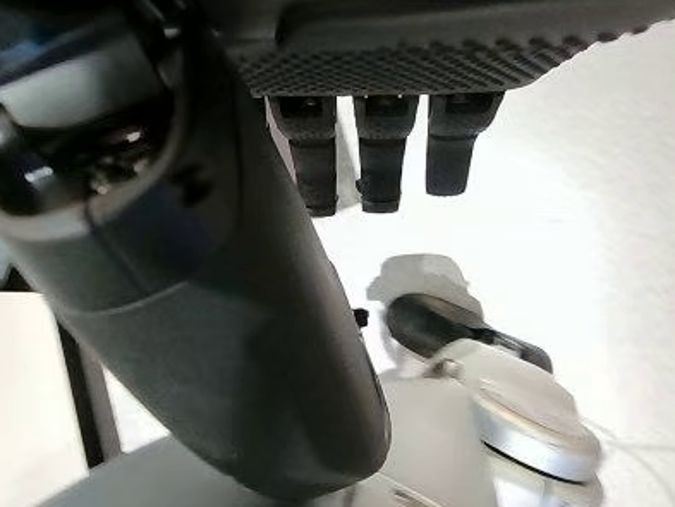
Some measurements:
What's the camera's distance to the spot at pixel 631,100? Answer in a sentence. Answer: I'd estimate 635 millimetres.
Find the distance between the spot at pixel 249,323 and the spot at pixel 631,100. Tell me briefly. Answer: Around 703 millimetres, point to point.
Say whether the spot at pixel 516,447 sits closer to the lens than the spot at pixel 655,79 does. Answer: Yep
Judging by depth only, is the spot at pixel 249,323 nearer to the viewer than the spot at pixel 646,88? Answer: Yep
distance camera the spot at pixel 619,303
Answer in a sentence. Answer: The depth is 606 millimetres.
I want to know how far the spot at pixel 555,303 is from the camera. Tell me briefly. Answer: Close to 620 millimetres.
